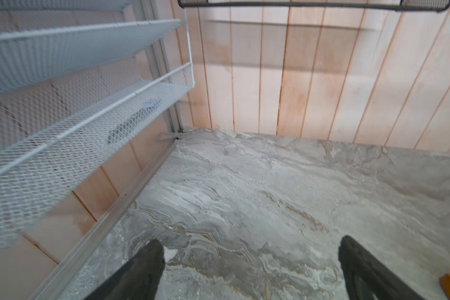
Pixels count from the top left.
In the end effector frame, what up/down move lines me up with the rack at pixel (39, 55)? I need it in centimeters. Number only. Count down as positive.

-8.3

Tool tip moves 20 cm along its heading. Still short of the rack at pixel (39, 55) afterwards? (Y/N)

N

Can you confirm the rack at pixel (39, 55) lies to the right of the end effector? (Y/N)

N

